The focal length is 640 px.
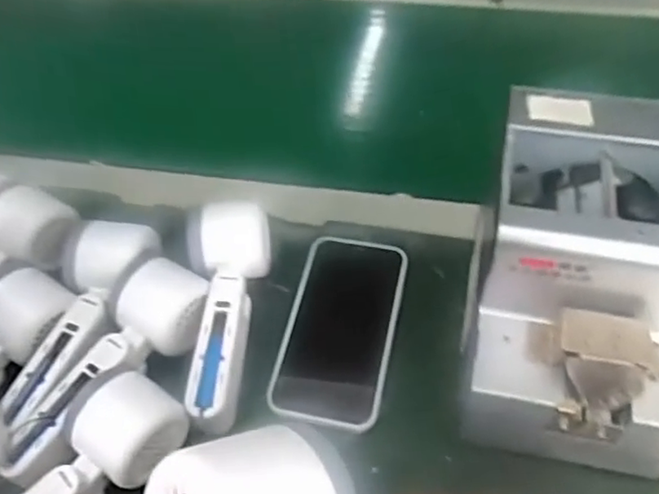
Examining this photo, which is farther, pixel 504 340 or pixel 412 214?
pixel 412 214

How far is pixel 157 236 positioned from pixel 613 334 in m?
0.32

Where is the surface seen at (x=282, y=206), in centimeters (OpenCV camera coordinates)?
(-3.8, -3.3, 51.4)

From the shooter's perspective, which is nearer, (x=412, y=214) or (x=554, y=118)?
(x=554, y=118)

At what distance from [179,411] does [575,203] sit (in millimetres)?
266

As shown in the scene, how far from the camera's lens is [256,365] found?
0.44m

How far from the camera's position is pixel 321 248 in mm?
489

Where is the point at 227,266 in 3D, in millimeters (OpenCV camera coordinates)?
(-72, 14, 453)

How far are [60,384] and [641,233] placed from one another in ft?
1.14

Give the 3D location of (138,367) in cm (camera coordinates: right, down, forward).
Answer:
(-12.8, 8.1, 42.7)

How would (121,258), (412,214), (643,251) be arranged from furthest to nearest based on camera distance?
1. (412,214)
2. (121,258)
3. (643,251)

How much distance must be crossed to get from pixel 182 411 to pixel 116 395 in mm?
40

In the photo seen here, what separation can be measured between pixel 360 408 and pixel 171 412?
0.12 metres

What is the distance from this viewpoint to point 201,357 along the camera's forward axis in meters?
0.41

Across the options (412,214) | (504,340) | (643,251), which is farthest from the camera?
(412,214)

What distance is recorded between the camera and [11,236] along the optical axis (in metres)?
0.45

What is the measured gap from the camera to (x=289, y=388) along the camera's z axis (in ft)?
1.39

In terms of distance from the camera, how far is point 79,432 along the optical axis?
377 millimetres

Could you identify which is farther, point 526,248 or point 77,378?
point 77,378

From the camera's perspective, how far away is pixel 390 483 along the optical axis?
39.2 cm

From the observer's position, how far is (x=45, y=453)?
0.38m

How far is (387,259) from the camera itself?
1.562 ft

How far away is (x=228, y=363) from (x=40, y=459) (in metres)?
0.12
